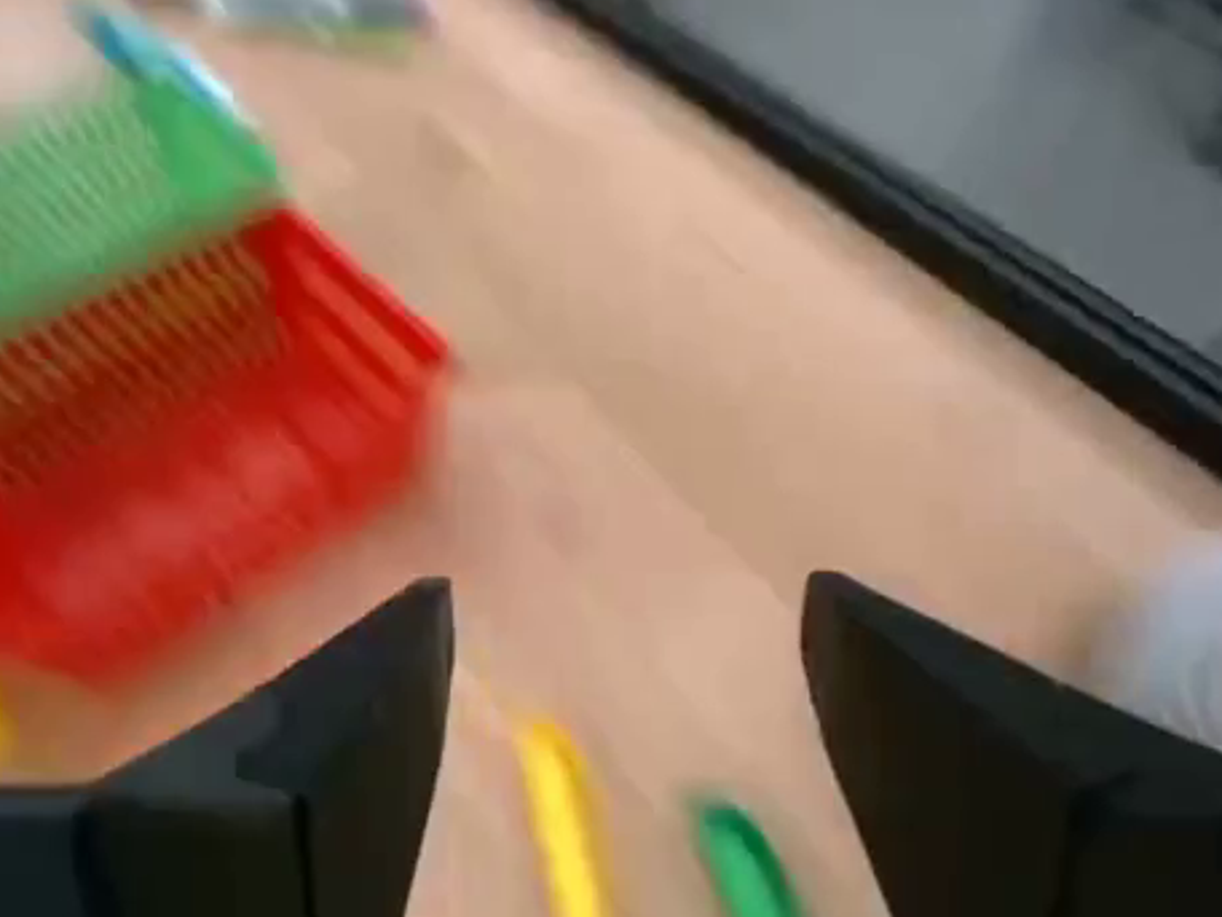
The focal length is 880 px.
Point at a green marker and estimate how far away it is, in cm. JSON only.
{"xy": [749, 872], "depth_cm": 22.5}
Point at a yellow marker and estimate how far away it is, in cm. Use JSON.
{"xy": [561, 819], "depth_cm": 23.2}
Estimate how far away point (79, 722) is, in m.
0.256
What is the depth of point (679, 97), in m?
0.439
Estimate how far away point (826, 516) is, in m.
0.294
